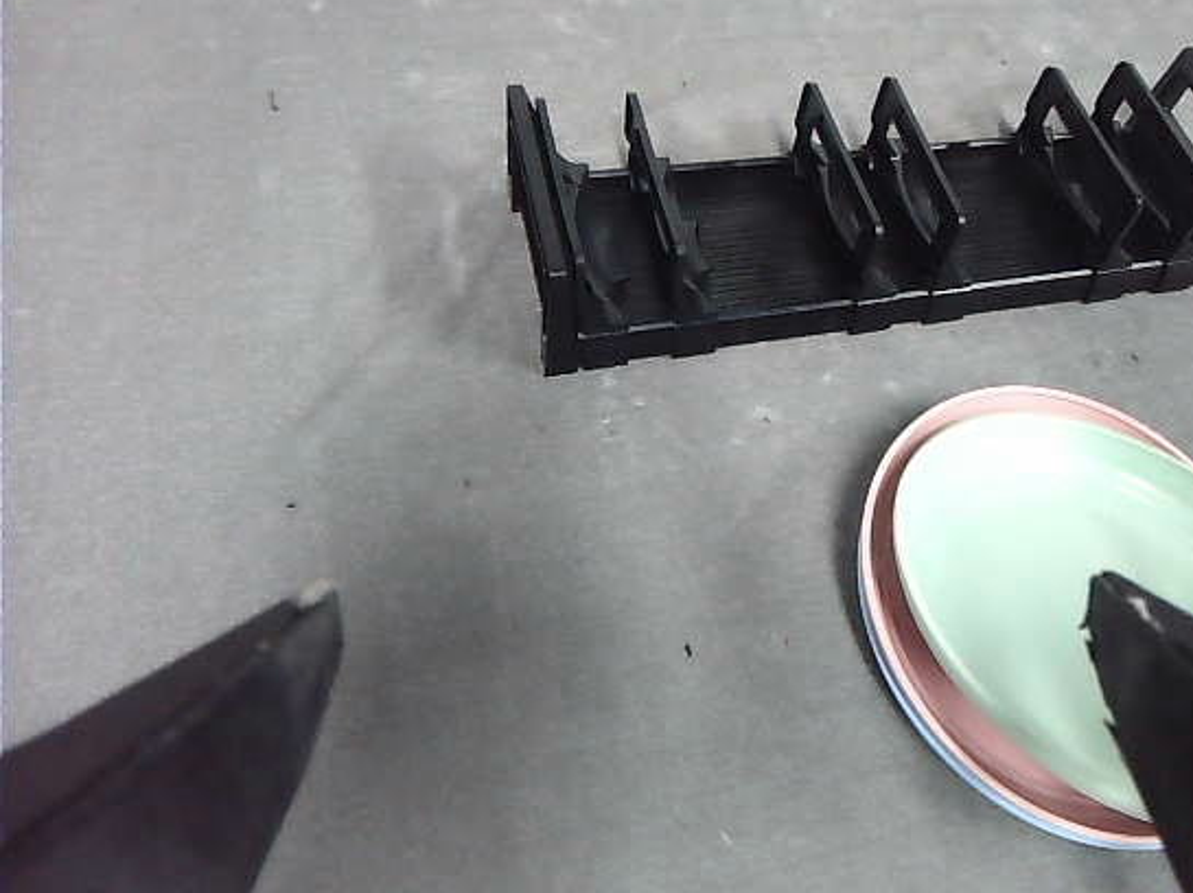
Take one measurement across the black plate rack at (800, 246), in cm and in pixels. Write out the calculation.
Physical span: about 13.4 cm
Opposite edges: (890, 77), (923, 320)
Span in the image = sqrt((923 - 890)^2 + (320 - 77)^2) = 245 px
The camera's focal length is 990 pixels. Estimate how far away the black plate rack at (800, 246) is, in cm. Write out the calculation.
Distance from the camera = focal length * physical span / span in the image = 990 * 13.4 / 245 = 54.1 cm
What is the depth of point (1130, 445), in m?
0.465
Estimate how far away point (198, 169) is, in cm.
51.8
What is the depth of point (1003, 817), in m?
0.404
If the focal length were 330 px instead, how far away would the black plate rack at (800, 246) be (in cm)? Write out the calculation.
Distance from the camera = focal length * physical span / span in the image = 330 * 13.4 / 245 = 18.0 cm
